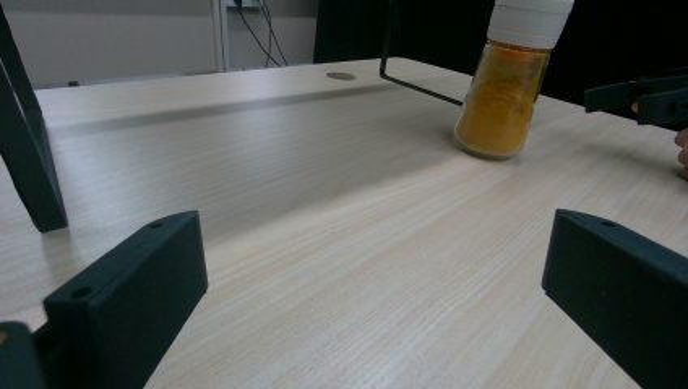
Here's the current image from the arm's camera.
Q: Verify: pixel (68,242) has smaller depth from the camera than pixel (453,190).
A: Yes.
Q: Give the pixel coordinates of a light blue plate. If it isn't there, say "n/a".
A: n/a
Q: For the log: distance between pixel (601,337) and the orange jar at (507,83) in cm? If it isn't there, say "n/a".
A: About 36.3cm.
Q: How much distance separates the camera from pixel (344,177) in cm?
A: About 34.7cm.
